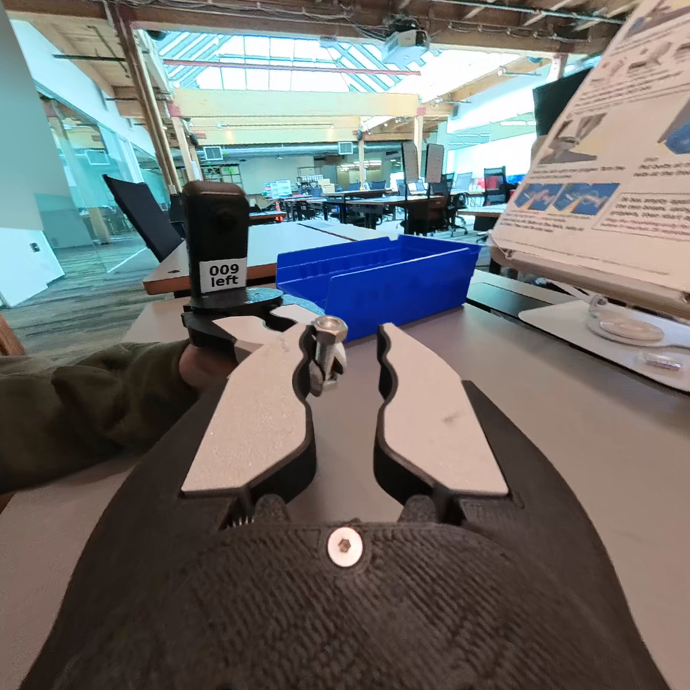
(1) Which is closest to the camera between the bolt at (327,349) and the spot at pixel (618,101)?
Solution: bolt at (327,349)
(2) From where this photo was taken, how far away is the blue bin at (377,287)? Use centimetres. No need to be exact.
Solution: 39
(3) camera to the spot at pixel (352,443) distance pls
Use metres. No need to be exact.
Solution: 0.25
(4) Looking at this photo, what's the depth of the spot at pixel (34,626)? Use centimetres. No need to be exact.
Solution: 16
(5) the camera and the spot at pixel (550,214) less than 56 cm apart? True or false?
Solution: true
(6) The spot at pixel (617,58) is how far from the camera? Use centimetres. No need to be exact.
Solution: 34
